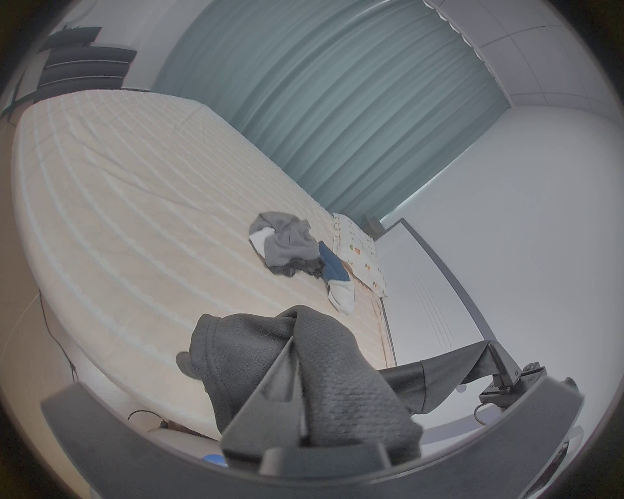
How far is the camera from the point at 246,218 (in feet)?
1.93

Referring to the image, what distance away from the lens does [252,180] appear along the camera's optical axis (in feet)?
2.65

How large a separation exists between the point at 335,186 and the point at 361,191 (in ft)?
0.90

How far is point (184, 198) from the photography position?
0.42 metres

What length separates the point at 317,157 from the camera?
1.49m

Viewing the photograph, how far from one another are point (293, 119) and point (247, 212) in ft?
4.21

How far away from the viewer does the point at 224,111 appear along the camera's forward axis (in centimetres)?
129.3

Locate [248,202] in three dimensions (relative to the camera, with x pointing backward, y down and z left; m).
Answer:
(-0.659, -0.194, 0.259)

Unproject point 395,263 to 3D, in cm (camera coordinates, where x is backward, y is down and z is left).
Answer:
(-110.0, 10.0, -58.5)

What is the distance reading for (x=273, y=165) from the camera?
3.953 ft

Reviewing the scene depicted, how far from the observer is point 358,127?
1.30 meters

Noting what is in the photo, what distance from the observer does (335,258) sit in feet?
2.25

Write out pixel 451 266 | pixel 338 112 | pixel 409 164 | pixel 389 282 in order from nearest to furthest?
1. pixel 451 266
2. pixel 389 282
3. pixel 338 112
4. pixel 409 164

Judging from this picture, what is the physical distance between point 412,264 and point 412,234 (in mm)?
306

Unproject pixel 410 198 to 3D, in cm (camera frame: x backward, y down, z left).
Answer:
(-154.5, -52.8, -102.7)

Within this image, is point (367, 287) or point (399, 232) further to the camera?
point (399, 232)

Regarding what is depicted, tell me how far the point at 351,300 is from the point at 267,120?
1.69 metres

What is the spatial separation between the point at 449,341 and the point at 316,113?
1855mm

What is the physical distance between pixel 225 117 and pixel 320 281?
184.1 cm

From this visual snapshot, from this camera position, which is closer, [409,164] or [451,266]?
[451,266]

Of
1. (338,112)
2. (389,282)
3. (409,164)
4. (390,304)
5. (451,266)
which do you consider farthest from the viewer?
(409,164)

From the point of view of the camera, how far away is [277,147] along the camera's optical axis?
57.93 inches

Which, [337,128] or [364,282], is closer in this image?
[364,282]
